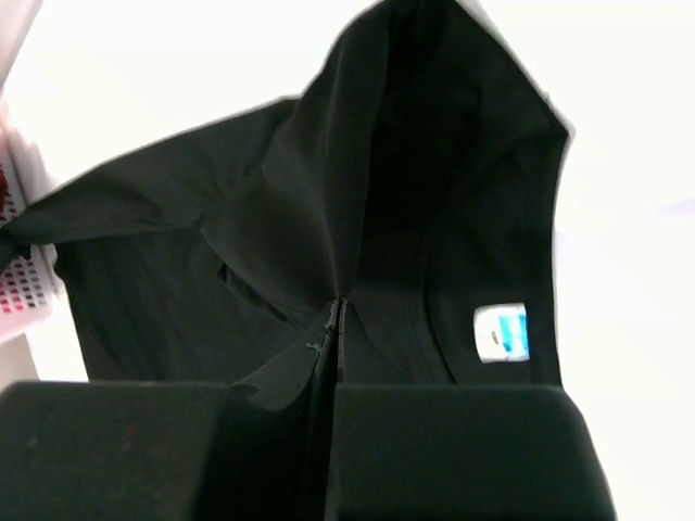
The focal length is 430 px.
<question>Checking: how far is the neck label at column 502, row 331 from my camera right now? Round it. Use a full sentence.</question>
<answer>The estimated depth of the neck label at column 502, row 331 from the camera is 21 centimetres.</answer>
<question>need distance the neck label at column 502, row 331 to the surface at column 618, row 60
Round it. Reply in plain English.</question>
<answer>Straight-line distance, the neck label at column 502, row 331 to the surface at column 618, row 60: 13 centimetres.</answer>
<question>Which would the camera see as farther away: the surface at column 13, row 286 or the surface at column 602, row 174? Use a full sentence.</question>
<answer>Of the surface at column 13, row 286 and the surface at column 602, row 174, the camera is farther from the surface at column 13, row 286.</answer>
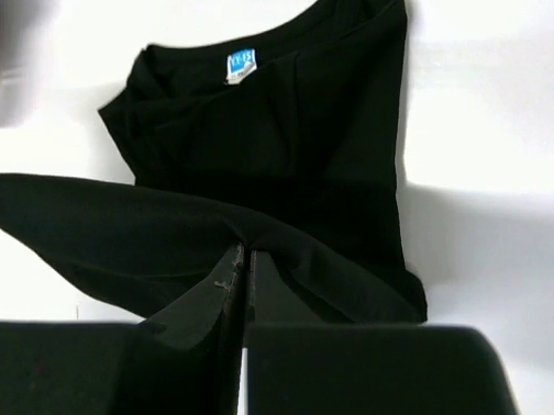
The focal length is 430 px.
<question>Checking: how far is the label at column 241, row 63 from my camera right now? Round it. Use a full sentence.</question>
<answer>The estimated depth of the label at column 241, row 63 from the camera is 30 centimetres.</answer>
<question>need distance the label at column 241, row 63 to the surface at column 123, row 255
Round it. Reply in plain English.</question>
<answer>Straight-line distance, the label at column 241, row 63 to the surface at column 123, row 255: 17 centimetres.</answer>
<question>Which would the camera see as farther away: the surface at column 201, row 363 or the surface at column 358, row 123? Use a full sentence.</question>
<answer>Of the surface at column 201, row 363 and the surface at column 358, row 123, the camera is farther from the surface at column 358, row 123.</answer>
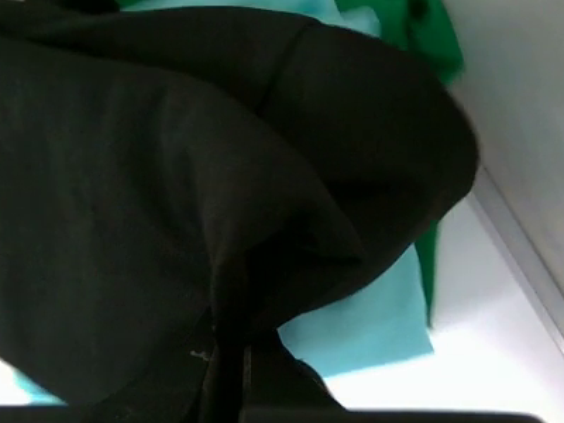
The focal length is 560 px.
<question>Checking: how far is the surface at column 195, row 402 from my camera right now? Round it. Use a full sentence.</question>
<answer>The estimated depth of the surface at column 195, row 402 from the camera is 8 centimetres.</answer>
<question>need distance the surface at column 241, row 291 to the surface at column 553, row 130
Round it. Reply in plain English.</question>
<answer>Straight-line distance, the surface at column 241, row 291 to the surface at column 553, row 130: 21 centimetres.</answer>
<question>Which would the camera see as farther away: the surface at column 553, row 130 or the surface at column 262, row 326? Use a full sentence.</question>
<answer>Of the surface at column 553, row 130 and the surface at column 262, row 326, the camera is farther from the surface at column 553, row 130.</answer>
